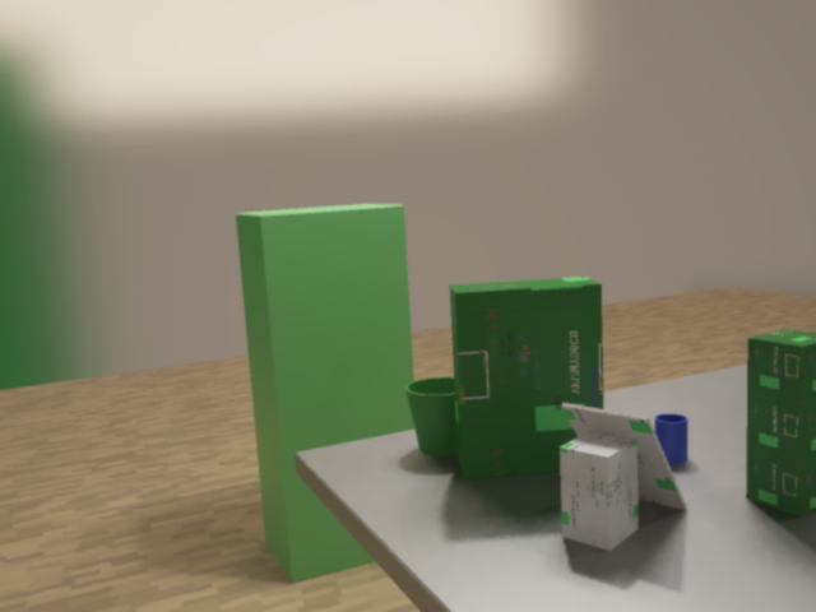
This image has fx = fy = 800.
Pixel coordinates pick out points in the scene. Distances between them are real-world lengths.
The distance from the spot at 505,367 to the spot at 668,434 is 19.9 centimeters.
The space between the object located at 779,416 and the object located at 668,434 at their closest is 10.3 centimeters.
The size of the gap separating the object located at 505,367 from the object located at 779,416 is 15.0 centimeters.
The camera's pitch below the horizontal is 9°.
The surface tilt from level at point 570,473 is 90°.
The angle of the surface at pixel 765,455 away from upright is 0°.
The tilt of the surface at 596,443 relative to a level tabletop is 0°.
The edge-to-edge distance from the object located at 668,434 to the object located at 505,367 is 6.4 centimeters.
